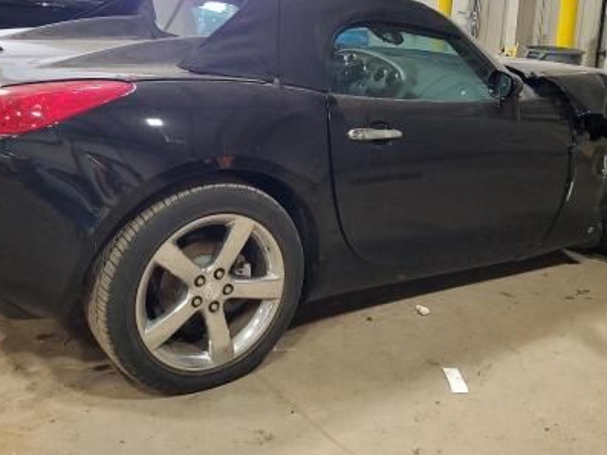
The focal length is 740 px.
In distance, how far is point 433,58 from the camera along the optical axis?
3042 millimetres

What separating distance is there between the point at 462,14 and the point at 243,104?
30.1 ft

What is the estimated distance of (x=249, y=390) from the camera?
2.53 meters

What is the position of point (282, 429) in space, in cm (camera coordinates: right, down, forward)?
(-7, 62, 232)

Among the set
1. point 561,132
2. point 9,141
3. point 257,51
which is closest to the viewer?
point 9,141

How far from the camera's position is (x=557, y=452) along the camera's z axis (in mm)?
2268

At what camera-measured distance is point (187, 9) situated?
3.18 m

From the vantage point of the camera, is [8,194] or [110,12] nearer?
[8,194]

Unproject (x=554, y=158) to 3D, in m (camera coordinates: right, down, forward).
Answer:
(1.07, -0.30, 3.17)

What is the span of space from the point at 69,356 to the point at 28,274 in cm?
62

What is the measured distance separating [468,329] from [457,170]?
664 mm

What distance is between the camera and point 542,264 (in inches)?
148

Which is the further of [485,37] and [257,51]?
[485,37]

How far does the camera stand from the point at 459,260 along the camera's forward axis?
9.97 feet

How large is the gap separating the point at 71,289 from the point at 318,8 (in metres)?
1.29

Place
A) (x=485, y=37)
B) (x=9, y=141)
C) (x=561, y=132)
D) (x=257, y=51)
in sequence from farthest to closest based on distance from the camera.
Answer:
(x=485, y=37)
(x=561, y=132)
(x=257, y=51)
(x=9, y=141)

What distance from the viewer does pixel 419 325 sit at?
9.98 ft

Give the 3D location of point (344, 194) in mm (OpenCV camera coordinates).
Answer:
(143, -115, 2575)

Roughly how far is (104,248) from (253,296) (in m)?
0.54

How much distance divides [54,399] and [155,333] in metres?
0.42

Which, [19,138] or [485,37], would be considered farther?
[485,37]

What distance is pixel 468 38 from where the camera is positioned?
302 centimetres

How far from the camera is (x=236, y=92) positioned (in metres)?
2.35
